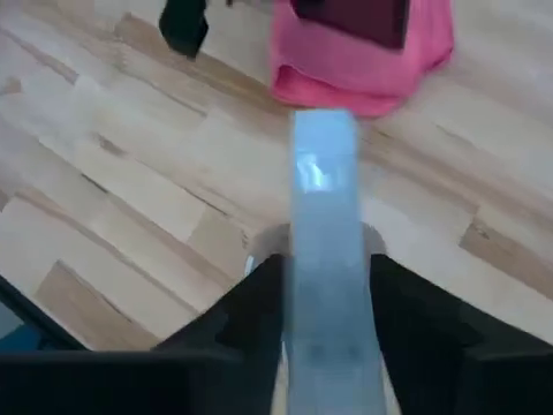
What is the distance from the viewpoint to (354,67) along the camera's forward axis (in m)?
0.343

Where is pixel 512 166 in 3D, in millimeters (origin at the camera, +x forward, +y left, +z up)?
(318, -208, 36)

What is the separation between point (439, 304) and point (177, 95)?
38.2 centimetres

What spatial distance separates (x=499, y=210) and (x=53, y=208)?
444 mm

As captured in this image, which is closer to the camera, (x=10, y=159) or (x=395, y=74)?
(x=395, y=74)

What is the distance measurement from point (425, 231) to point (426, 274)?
0.126 ft

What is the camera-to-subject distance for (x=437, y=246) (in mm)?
321

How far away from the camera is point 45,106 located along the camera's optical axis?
43.5 centimetres

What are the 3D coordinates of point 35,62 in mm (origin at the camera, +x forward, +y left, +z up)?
(448, 282, 169)

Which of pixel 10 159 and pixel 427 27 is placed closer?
pixel 427 27

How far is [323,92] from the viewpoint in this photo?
13.95 inches

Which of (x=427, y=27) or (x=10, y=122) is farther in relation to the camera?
(x=10, y=122)

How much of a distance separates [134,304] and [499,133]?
38.0cm

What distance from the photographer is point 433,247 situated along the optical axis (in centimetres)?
32.1

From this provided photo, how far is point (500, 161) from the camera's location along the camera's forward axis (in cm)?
32.1

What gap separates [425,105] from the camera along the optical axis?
0.343m

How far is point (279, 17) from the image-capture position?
0.365 m
